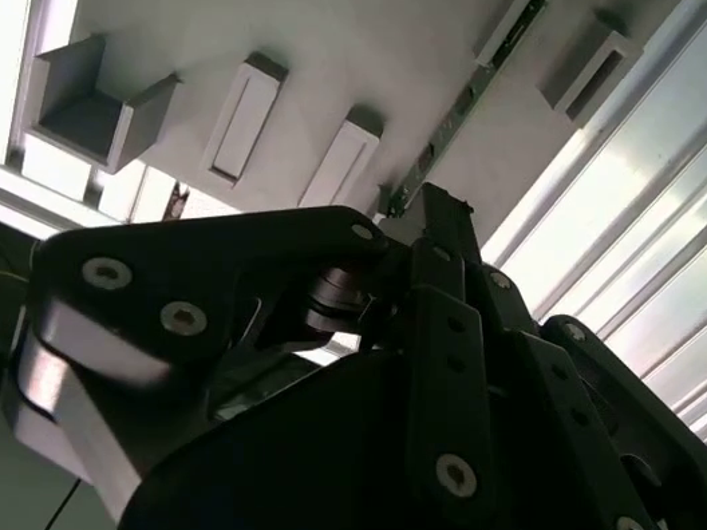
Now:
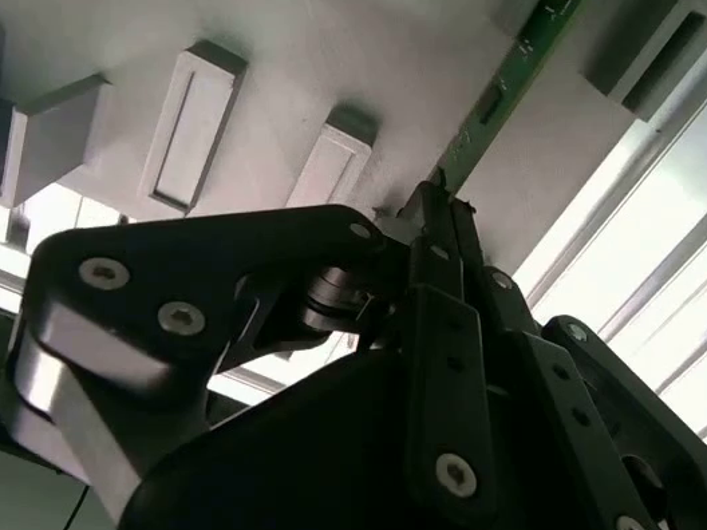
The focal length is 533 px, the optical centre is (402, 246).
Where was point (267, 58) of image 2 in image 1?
[303, 68]
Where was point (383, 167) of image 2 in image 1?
[388, 153]
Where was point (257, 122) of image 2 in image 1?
[293, 116]
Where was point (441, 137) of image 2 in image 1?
[432, 132]
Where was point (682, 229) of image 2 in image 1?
[616, 210]
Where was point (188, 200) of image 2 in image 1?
[237, 174]
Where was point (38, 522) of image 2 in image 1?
[41, 479]
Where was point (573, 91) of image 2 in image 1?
[532, 102]
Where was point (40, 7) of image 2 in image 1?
[134, 24]
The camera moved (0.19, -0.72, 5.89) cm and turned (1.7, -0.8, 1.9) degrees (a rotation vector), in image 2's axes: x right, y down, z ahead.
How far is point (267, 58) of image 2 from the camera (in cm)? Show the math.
Same point in image 1: (303, 68)
Lens distortion: small
Corrected for the turn = (303, 68) rotated by (-1.7, 0.8, -1.9) degrees = (306, 89)
Shift in x = 306 − 267 = 39 px
Pixels from centre = 306 − 402 = -96 px
Depth = (focal length × move right − pixels from centre × move ahead) / shift = (533 × 0.19 − (-96) × 5.89) / 39 = (101.27 − (-565.44)) / 39 = 666.71 / 39 = 17.1 cm
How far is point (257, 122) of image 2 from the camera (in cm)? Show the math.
Same point in image 1: (293, 116)
Lens distortion: small
Corrected for the turn = (293, 116) rotated by (-1.7, 0.8, -1.9) degrees = (297, 136)
Shift in x = 297 − 257 = 40 px
Pixels from centre = 297 − 402 = -105 px
Depth = (focal length × move right − pixels from centre × move ahead) / shift = (533 × 0.19 − (-105) × 5.89) / 40 = (101.27 − (-618.45)) / 40 = 719.72 / 40 = 18.0 cm
